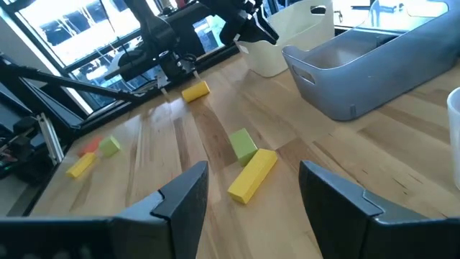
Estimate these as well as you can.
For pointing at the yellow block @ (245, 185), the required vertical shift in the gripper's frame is down.
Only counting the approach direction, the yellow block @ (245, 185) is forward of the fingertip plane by 5.2 in.
